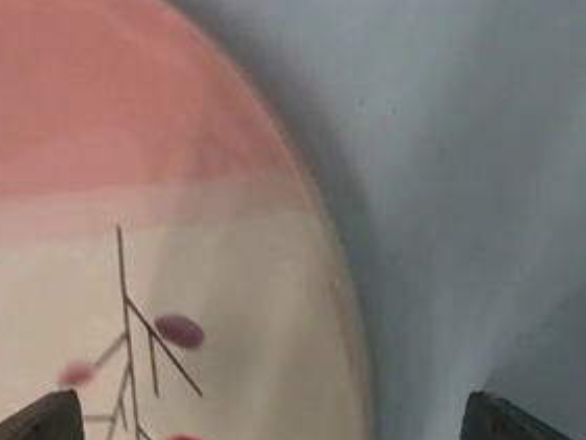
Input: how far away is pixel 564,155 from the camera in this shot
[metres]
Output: ~0.146 m
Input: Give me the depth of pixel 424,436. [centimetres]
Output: ~15.9 cm
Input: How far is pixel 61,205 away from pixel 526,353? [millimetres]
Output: ~113 mm
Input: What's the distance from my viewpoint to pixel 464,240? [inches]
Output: ~6.1 in
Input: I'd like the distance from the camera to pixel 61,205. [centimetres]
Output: ~19.7 cm
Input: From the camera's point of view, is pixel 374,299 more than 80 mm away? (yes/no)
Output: yes
